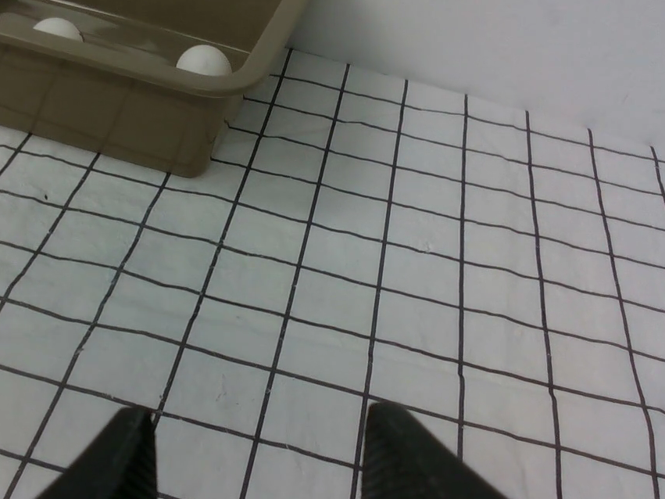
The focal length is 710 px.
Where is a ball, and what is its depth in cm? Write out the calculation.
Pixel: (204, 60)
Opposite edges: (182, 54), (229, 65)
Size in the image = √((229 - 182)² + (65 - 54)²) = 48 px
Physical size ≈ 3.4 cm
Depth = focal length · physical size / size in the image = 710 · 3.4 / 48 = 50.3 cm
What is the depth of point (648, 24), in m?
0.492
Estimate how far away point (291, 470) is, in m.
0.320
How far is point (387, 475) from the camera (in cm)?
10.2
